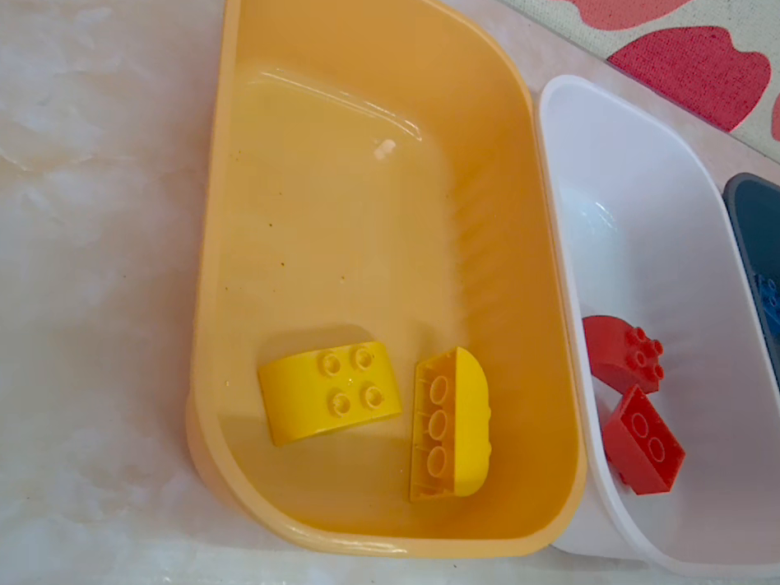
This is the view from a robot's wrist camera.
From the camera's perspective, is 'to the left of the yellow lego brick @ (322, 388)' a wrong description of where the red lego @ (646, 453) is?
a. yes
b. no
a.
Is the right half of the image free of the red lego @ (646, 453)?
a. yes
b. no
b.
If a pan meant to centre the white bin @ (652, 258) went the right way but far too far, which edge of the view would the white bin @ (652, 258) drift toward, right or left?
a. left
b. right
a.
